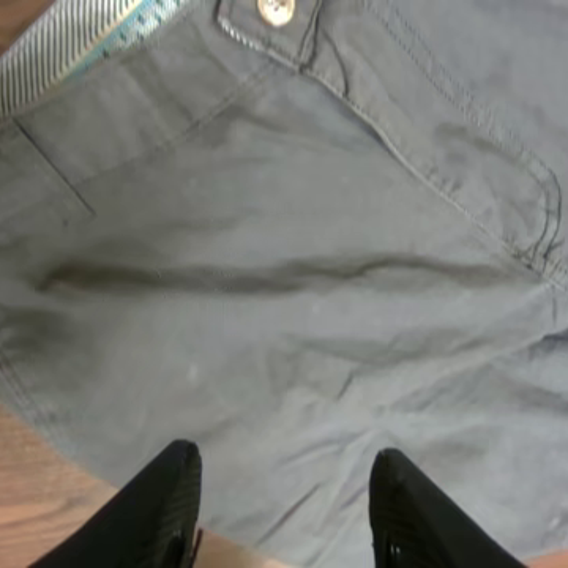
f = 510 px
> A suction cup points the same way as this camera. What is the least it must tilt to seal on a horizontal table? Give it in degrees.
29
